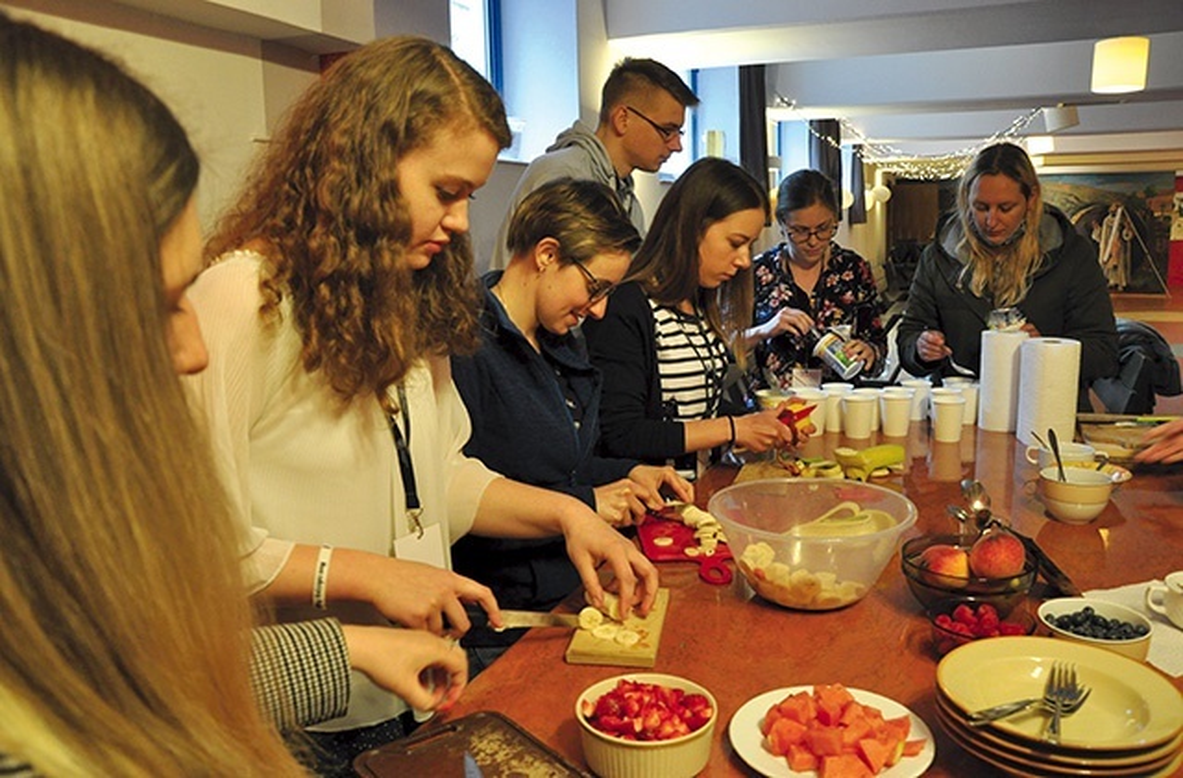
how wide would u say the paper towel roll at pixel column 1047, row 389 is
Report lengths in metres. Probably around 0.12 m.
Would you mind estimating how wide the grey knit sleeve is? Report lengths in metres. I'd estimate 0.11 m.
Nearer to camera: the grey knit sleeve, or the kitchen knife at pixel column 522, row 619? The nearer one is the grey knit sleeve.
